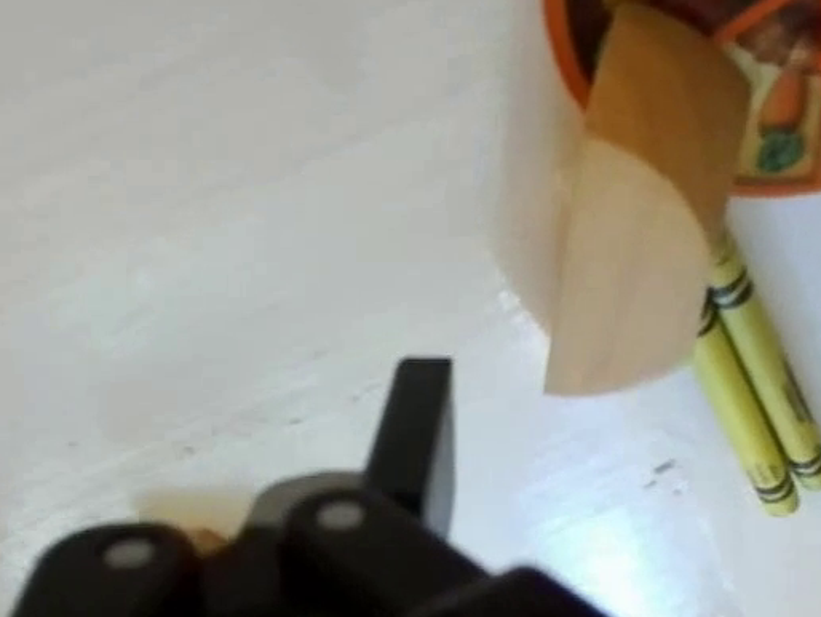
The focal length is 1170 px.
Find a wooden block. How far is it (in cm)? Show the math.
Location: (666, 117)
Edge pixels: (609, 391), (685, 25)
Apparent size = √((685 - 609)² + (391 - 25)²) = 374 px
Physical size ≈ 6.1 cm
Depth = focal length × physical size / apparent size = 1170 × 6.1 / 374 = 19.1 cm
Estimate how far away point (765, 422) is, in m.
0.24
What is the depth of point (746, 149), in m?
0.20
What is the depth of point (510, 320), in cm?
21.7
